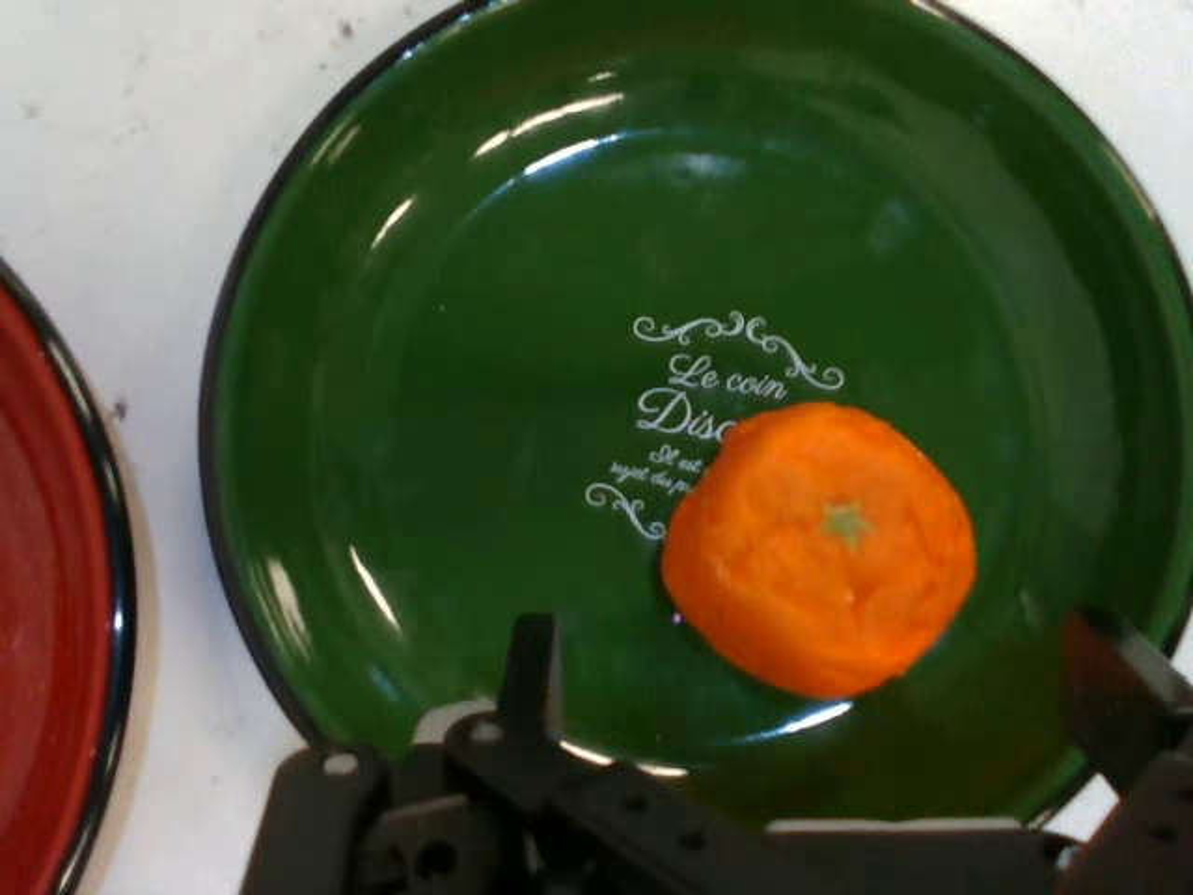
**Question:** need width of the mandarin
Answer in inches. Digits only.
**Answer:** 2.3

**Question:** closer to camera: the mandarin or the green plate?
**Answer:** mandarin

